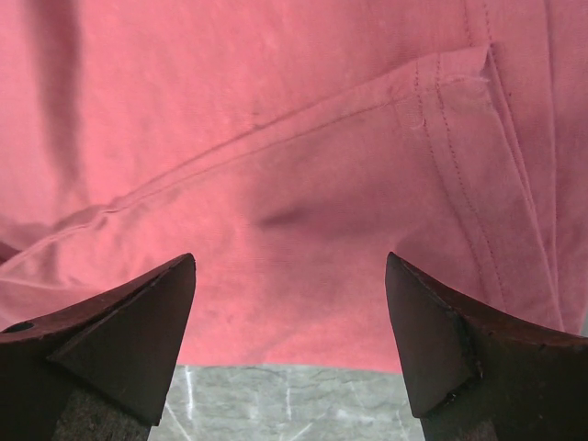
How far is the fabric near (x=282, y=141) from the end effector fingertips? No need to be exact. 0.05 m
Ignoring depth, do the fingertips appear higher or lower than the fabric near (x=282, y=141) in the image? lower
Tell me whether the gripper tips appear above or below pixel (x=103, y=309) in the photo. above
